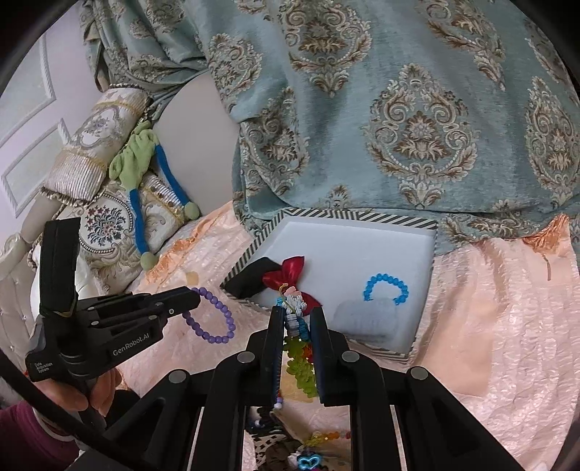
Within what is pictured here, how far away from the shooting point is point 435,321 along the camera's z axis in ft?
0.761

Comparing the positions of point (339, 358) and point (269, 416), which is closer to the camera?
point (339, 358)

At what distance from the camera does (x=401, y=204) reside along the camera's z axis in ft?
1.201

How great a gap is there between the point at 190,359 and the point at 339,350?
339 millimetres

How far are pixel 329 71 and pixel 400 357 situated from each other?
473 mm

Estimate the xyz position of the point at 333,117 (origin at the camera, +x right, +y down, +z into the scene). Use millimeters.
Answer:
(81, -274, 369)

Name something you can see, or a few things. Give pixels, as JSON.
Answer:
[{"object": "multicoloured knotted bracelet", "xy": [297, 348]}]

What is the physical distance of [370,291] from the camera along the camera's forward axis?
1.014 ft

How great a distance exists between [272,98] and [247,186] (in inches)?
8.89

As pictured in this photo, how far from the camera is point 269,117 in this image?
1.354 ft

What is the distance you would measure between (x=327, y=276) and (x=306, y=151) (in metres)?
0.256

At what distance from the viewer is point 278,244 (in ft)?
1.555

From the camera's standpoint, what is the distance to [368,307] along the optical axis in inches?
10.16

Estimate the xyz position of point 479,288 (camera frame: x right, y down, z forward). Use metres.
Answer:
(0.267, 0.044, 0.234)

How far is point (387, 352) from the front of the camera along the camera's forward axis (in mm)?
213

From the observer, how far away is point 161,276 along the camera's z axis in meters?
0.560

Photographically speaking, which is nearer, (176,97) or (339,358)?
(339,358)

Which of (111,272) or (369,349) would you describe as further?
(111,272)
